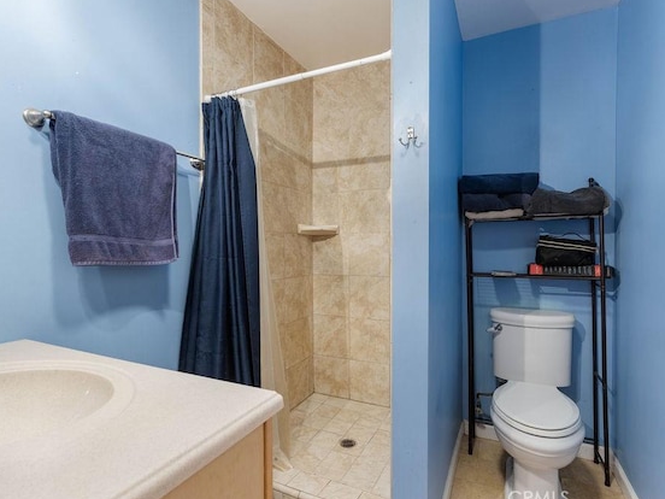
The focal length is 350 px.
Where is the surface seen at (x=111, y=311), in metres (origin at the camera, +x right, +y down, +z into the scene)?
(-0.80, 0.23, 1.31)

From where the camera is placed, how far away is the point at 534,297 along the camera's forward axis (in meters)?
1.96

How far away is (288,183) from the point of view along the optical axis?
2.32 m

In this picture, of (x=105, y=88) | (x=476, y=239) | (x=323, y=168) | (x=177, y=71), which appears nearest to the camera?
(x=105, y=88)

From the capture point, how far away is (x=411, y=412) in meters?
1.23

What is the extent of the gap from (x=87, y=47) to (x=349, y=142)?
5.11ft

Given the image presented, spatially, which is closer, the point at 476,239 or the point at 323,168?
the point at 476,239

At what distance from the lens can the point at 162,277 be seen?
1.50m

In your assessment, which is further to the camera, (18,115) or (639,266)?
(639,266)

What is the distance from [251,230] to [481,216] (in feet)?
3.85

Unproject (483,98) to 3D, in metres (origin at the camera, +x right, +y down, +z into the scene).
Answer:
(0.91, -0.90, 2.09)

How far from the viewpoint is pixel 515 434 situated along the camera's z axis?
1.41 metres

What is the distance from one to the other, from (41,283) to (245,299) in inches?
28.1

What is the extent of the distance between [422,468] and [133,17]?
1.97 m

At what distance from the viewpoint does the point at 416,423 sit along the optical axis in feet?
4.00

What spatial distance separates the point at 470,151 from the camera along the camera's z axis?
83.2 inches

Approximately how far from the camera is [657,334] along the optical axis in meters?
1.30

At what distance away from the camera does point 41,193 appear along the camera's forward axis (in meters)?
1.11

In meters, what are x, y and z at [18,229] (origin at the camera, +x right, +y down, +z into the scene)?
(-0.92, -0.06, 1.06)

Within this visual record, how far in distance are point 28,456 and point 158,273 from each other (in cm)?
107

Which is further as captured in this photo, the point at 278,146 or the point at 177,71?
the point at 278,146

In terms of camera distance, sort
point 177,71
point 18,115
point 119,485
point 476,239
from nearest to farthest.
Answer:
1. point 119,485
2. point 18,115
3. point 177,71
4. point 476,239

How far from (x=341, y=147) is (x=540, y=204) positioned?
4.39ft
